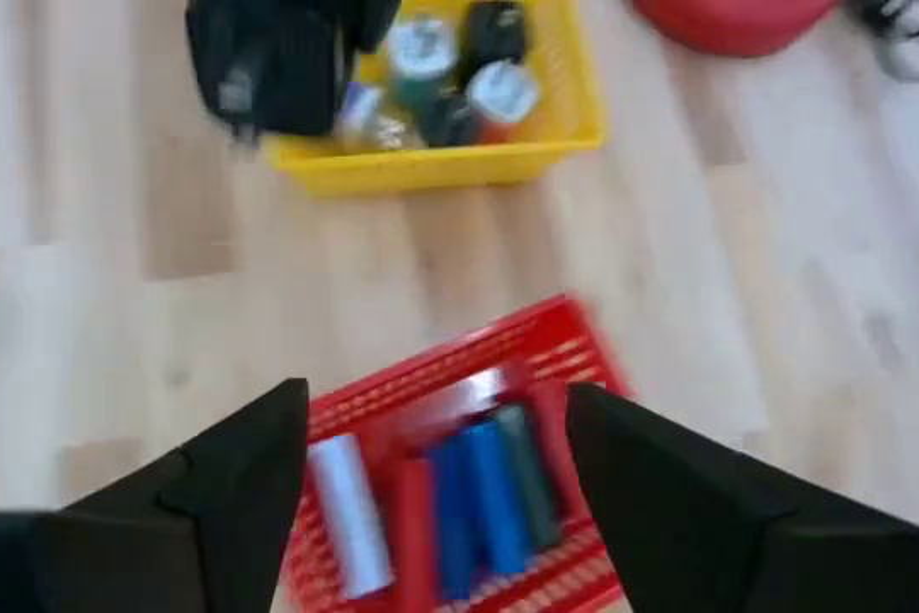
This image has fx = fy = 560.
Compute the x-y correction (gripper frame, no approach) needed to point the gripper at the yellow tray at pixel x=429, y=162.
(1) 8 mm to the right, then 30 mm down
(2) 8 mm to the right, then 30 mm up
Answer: 2
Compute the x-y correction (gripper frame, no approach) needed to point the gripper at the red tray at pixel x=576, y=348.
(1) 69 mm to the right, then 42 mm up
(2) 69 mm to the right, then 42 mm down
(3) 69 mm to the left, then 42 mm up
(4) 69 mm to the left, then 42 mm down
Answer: 2
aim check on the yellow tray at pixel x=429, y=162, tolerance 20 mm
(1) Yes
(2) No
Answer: 2
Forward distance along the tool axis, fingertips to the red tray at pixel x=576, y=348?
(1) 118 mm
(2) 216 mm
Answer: 1
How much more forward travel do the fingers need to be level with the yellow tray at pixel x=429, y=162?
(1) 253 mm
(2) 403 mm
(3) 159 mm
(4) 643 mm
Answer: 3
